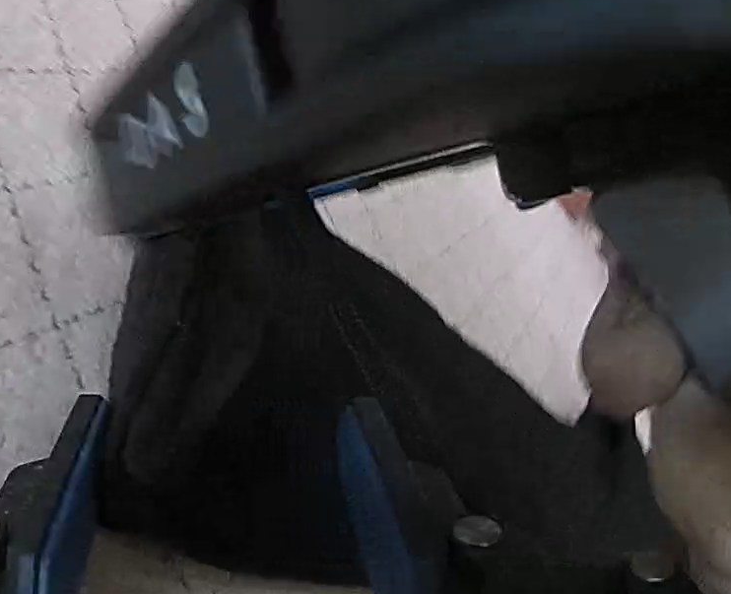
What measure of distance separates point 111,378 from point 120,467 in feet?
0.075

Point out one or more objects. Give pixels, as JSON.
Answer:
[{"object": "black pants", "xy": [240, 380]}]

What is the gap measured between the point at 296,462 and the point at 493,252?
0.279 meters

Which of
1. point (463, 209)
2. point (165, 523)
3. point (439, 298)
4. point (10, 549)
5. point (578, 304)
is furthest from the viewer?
point (578, 304)

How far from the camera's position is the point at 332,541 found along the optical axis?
14.6 centimetres

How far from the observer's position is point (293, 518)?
139mm

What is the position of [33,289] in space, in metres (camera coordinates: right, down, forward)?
(-0.070, -0.001, 0.115)

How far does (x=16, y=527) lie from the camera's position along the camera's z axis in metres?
0.066

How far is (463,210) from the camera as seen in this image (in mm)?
382

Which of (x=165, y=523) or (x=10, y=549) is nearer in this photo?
(x=10, y=549)

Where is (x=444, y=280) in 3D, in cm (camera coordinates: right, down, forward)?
(4.0, -0.8, 30.6)

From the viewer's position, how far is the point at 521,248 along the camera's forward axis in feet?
1.539

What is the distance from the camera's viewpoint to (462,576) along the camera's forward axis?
7.3 centimetres

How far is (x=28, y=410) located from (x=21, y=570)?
5.1 cm

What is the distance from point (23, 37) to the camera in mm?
140

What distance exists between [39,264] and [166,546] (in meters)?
0.068

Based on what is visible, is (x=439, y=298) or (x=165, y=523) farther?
(x=439, y=298)

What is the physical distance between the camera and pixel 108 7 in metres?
0.179
